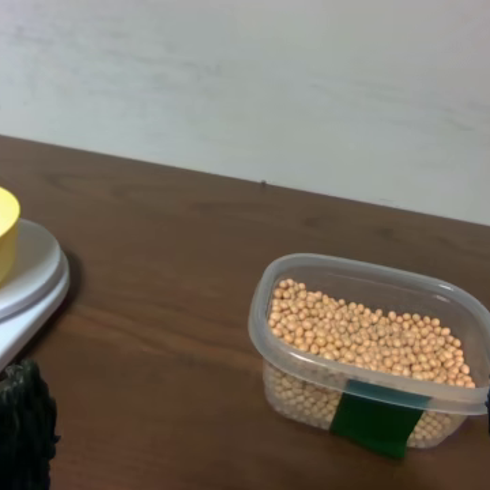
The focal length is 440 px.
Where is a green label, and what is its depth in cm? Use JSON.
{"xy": [376, 422], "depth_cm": 26.3}
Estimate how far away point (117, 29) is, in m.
0.555
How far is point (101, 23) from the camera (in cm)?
55.5
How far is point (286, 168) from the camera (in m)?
0.606
